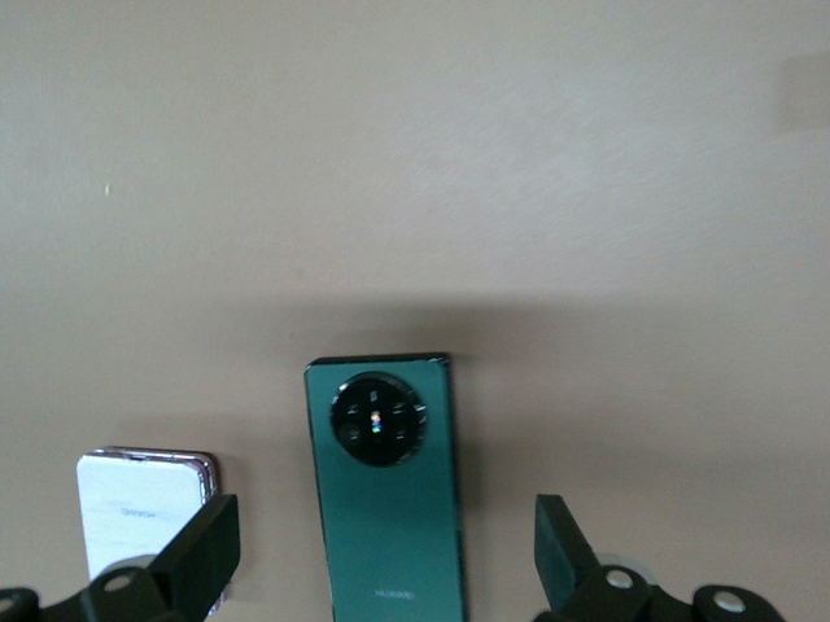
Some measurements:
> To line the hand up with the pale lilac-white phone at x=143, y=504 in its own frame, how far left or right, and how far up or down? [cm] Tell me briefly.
Shift 13.5 centimetres to the left and 4.5 centimetres down.
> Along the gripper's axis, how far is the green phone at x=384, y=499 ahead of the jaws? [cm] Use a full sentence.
Along the tool axis, the green phone at x=384, y=499 sits beyond the tool tip by 8.2 centimetres.
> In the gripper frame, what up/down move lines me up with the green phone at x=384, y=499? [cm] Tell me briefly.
Go 3.6 centimetres down.
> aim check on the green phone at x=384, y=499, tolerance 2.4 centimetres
no
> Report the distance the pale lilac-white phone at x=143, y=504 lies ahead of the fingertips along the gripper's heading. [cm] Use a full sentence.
Measured along the approach axis, the fingertips are short of the pale lilac-white phone at x=143, y=504 by 9.4 centimetres.
